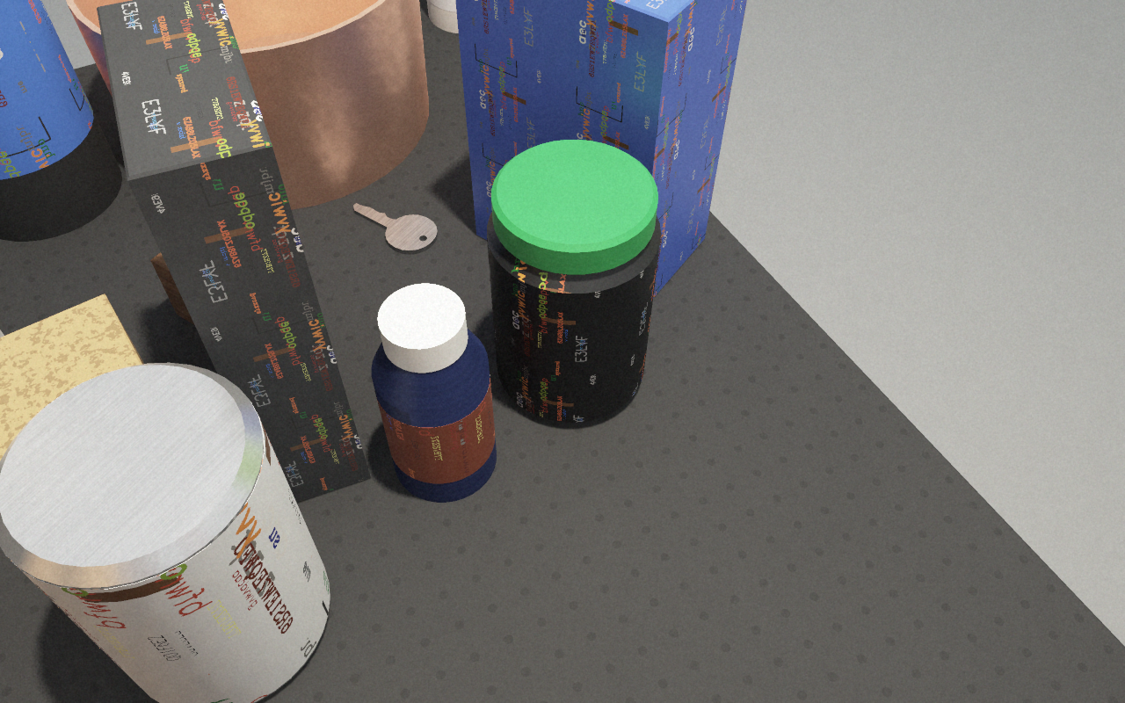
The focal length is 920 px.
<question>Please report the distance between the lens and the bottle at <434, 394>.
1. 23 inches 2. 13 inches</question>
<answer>2</answer>
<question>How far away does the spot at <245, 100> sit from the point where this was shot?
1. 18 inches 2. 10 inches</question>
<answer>2</answer>
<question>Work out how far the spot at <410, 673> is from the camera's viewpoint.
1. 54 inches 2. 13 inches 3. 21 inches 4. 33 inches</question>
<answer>2</answer>
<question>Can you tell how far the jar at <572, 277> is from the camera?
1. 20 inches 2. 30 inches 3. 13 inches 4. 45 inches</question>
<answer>3</answer>
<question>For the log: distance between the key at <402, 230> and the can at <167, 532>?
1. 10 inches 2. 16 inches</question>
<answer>1</answer>
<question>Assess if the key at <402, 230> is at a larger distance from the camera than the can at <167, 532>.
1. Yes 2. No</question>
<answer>1</answer>
